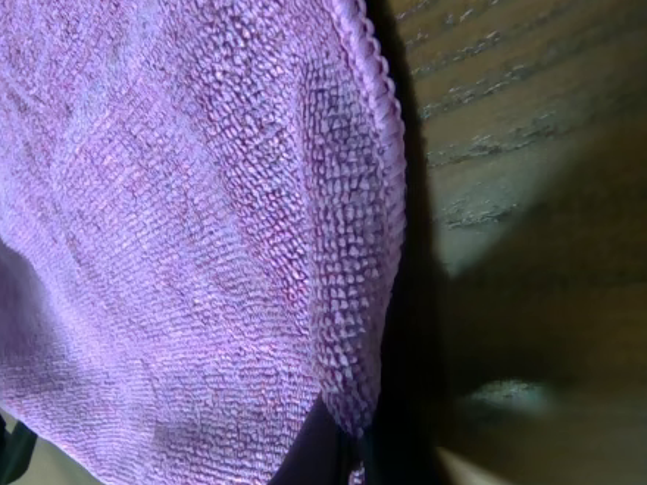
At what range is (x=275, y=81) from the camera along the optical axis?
3.15 inches

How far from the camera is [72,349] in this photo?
0.673ft

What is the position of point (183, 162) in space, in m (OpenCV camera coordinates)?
(-0.031, -0.018, 0.107)

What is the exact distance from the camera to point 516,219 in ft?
0.199

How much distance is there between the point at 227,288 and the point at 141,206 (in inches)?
1.35

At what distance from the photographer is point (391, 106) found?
2.57 inches

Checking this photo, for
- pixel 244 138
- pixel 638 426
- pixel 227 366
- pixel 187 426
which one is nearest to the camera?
pixel 638 426

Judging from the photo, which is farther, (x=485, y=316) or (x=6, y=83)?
(x=6, y=83)

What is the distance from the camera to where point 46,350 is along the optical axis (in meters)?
0.221

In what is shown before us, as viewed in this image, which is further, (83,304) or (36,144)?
(83,304)

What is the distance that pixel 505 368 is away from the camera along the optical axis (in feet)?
0.232

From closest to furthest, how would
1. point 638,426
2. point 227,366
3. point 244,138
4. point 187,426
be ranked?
point 638,426, point 244,138, point 227,366, point 187,426

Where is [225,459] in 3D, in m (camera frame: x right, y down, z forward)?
(-0.026, 0.058, 0.129)

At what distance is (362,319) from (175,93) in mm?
62

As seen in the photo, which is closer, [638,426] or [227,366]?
[638,426]

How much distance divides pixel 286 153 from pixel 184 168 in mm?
33

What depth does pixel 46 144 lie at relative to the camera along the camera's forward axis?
0.154 m

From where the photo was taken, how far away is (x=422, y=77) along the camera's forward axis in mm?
62

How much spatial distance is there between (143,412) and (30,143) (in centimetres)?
9.7

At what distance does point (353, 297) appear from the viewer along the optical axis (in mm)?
78

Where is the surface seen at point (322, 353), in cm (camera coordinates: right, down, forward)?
(0.0, 1.9, 8.2)

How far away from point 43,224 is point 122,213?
6.6cm

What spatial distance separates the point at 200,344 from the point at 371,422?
0.069 meters
